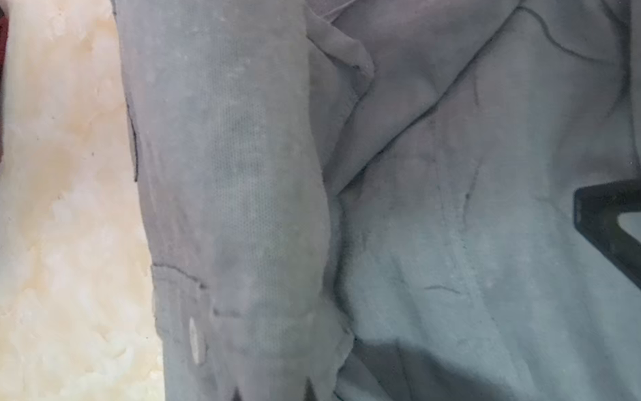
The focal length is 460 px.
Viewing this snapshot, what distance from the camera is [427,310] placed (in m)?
0.224

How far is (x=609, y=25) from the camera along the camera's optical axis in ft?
0.633

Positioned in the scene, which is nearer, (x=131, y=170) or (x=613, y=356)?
(x=613, y=356)

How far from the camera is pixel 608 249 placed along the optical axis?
169 millimetres

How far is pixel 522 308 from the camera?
0.206 m

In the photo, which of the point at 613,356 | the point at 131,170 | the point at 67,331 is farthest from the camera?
the point at 67,331

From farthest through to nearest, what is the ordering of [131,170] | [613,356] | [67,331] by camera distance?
1. [67,331]
2. [131,170]
3. [613,356]

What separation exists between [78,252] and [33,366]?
0.098m

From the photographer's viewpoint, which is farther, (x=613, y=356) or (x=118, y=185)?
(x=118, y=185)

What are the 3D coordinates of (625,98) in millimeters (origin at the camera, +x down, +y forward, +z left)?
(-40, 195, -121)

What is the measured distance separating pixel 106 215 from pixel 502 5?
0.270 meters

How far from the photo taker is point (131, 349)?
311mm

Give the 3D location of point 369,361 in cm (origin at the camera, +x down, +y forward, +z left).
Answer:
(7.2, 24.1, -2.2)

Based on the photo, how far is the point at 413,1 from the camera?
21.2 cm

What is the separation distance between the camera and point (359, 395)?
0.763ft

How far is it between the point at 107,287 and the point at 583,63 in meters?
0.304

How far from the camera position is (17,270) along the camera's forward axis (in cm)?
34.8

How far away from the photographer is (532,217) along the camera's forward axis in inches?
7.88

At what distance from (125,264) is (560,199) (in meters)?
0.259

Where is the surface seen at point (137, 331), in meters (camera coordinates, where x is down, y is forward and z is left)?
(0.080, 0.308, 0.125)

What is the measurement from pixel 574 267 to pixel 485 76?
8.0 centimetres
